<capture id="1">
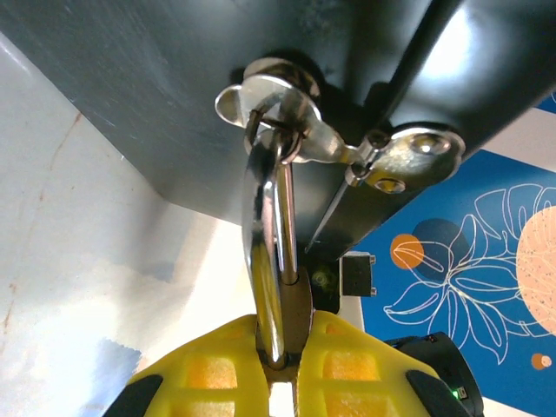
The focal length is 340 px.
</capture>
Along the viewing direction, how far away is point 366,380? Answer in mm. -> It's 63 millimetres away.
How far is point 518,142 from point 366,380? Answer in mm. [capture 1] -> About 734 millimetres.
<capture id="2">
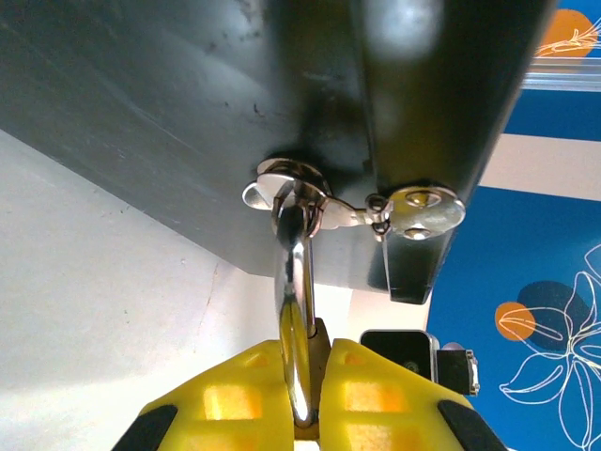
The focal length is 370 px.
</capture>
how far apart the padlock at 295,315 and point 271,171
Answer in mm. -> 27 millimetres
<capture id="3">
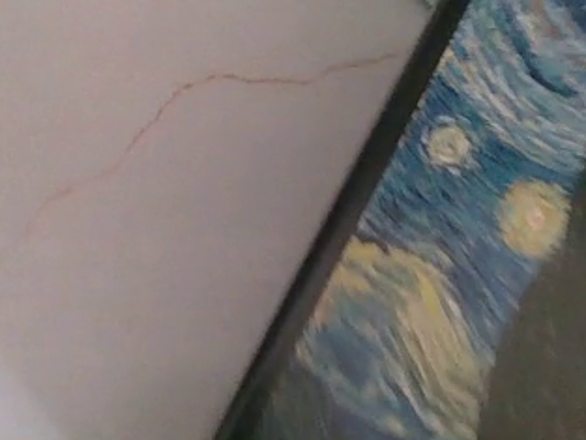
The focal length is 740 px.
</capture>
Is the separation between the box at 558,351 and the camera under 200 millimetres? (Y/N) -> Y
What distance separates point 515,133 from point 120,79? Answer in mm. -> 127 millimetres or so.
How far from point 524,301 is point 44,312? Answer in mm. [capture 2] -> ~681 millimetres
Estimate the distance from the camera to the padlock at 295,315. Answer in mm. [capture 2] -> That's 69 millimetres.
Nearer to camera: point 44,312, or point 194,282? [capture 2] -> Point 44,312, by the look of it.
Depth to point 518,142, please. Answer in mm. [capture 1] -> The depth is 635 millimetres.
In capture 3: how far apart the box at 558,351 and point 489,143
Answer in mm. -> Somewhere around 39 millimetres.
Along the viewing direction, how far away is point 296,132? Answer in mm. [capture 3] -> About 223 millimetres from the camera.
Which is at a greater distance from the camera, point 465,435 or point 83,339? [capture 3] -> I think point 83,339.
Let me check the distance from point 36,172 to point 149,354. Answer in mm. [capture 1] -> That's roughly 173 millimetres.
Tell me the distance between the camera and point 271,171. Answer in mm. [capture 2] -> I'd say 70 millimetres.
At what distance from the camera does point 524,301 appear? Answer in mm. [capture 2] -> Somewhere near 607 millimetres.
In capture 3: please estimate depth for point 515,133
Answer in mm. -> 137 millimetres from the camera.
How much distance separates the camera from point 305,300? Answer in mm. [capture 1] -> The depth is 91 millimetres.
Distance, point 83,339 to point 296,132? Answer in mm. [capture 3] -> roughly 86 millimetres
